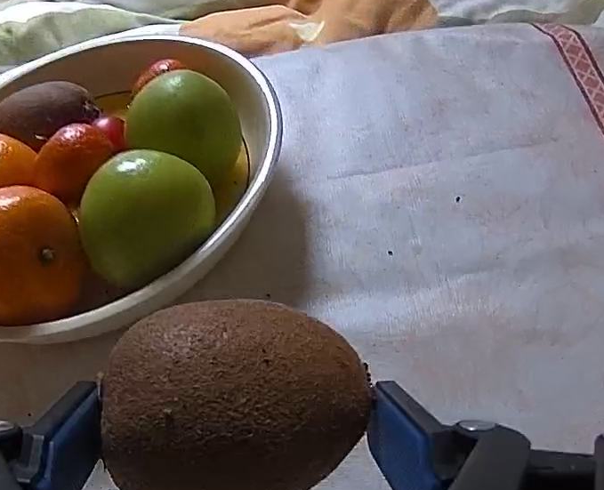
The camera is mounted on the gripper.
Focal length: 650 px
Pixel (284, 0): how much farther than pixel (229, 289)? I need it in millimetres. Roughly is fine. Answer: It's 479 mm deeper.
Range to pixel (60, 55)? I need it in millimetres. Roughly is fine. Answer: Around 354 mm.
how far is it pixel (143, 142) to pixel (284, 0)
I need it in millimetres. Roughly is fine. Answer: About 539 mm.
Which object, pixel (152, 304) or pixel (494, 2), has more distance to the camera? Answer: Pixel (494, 2) is further.
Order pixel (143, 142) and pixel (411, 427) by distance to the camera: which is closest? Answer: Pixel (411, 427), I think.
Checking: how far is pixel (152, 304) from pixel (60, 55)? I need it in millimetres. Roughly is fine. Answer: It's about 194 mm.
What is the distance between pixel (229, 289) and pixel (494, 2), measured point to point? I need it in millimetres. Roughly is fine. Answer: My estimate is 556 mm.
